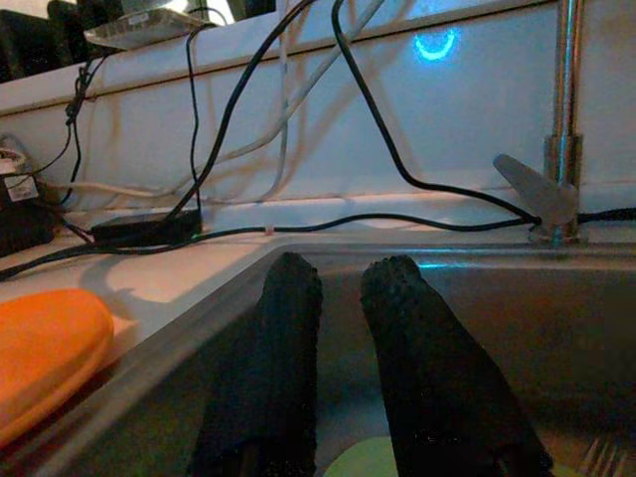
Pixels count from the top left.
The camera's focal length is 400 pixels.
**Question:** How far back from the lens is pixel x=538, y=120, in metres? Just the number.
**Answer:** 0.354

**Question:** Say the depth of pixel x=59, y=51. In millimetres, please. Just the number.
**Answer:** 620

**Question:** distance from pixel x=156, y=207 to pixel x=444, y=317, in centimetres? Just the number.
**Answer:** 54.6

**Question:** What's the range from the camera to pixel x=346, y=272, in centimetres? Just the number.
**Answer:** 36.1

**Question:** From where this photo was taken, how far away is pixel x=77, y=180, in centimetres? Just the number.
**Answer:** 61.0

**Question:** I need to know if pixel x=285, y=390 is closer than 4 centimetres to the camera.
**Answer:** no

